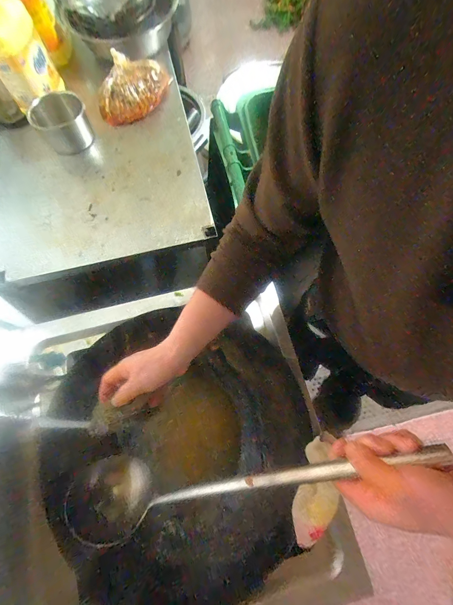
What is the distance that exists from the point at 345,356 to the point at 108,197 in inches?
25.84

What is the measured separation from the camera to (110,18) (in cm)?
75.5

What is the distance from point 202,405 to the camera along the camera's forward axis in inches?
23.04

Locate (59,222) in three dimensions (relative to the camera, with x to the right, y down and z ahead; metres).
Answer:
(-0.386, -0.185, 0.650)

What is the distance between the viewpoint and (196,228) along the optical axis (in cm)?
64.7

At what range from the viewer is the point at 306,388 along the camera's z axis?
1.868ft

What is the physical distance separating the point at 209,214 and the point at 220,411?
1.439 ft

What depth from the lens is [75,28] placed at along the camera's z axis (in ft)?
2.300

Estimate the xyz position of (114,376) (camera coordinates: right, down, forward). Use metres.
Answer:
(-0.175, 0.116, 0.437)

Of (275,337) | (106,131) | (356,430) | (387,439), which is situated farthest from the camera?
(106,131)

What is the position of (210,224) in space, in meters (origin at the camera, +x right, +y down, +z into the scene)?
(-0.036, -0.180, 0.646)

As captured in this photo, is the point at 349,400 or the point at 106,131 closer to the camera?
the point at 349,400

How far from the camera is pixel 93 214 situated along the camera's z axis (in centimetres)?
68.3

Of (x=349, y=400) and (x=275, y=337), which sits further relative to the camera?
(x=275, y=337)

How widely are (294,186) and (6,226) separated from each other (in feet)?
2.135

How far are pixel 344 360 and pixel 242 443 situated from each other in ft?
0.856

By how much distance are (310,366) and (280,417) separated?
11.9 centimetres

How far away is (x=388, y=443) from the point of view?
0.977ft

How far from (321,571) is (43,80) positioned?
1.235 m

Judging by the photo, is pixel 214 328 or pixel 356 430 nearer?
pixel 214 328

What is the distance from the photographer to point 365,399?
0.522 meters

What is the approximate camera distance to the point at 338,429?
51.9cm

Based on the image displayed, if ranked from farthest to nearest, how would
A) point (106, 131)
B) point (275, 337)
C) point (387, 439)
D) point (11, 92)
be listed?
1. point (106, 131)
2. point (11, 92)
3. point (275, 337)
4. point (387, 439)
